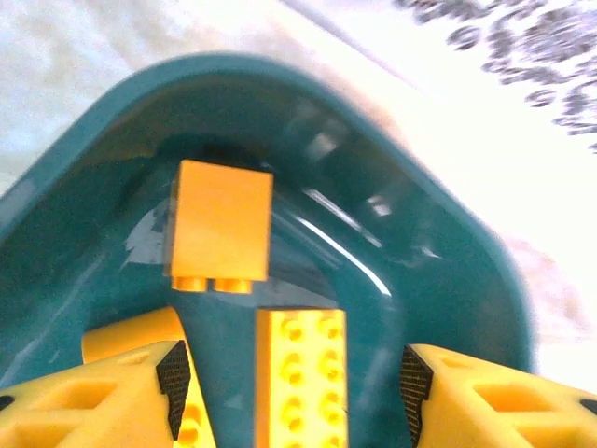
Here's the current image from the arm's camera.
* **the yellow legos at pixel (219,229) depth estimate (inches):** 5
